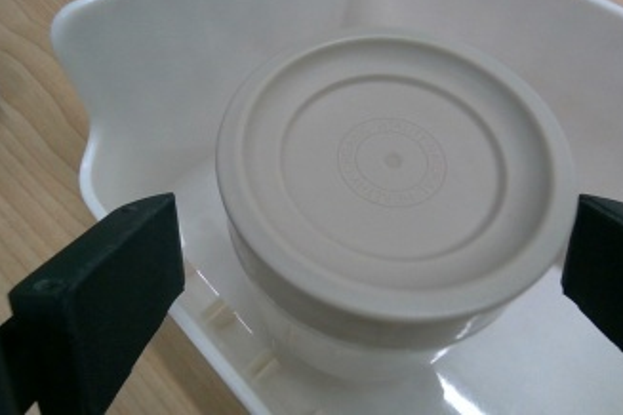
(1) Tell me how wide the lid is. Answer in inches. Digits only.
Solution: 3.0
